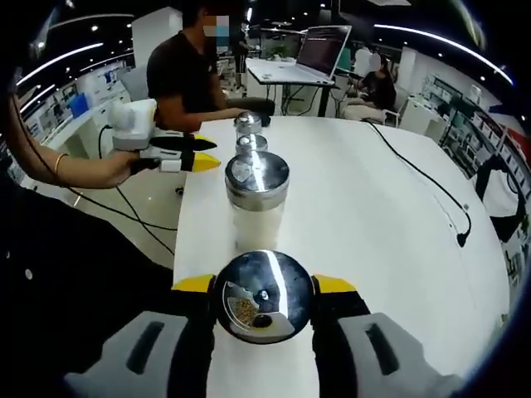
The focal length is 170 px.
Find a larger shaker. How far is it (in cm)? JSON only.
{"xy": [257, 176], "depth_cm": 13.7}
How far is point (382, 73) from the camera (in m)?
1.164
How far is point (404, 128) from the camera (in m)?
2.286
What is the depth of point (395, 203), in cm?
28.6
